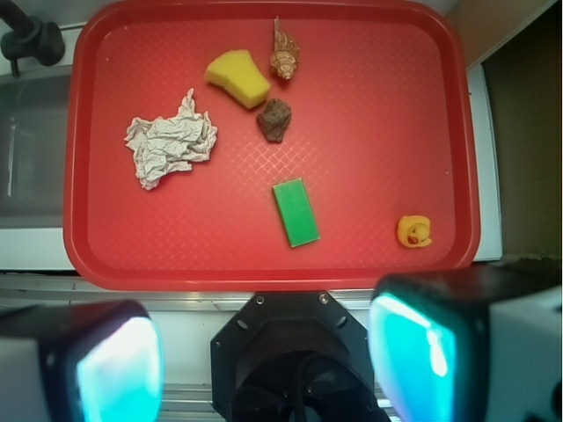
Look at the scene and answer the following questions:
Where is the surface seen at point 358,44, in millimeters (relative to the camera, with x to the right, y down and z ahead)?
(99, -186, 306)

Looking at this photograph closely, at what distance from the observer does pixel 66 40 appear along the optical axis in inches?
11.84

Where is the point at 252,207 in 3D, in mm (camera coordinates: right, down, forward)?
(-15, -7, 293)

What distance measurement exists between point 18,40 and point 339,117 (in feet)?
1.132

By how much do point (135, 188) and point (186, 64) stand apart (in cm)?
14.1

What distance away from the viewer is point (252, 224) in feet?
0.959

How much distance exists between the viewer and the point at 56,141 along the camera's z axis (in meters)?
0.294

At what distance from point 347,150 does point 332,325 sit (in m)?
0.174

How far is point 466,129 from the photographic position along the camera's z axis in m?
0.289

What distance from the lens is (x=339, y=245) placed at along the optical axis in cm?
29.3

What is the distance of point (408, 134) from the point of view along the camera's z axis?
0.302m

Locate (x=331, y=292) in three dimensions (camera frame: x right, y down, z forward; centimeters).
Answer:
(6.2, 7.6, 28.3)

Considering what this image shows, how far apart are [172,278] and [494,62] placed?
0.418 m

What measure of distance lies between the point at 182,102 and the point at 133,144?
0.065 meters

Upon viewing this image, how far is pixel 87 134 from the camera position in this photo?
291 mm

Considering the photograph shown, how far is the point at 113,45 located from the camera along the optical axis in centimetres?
30.0

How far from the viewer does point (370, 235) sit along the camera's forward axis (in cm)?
29.5

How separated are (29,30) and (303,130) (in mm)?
303
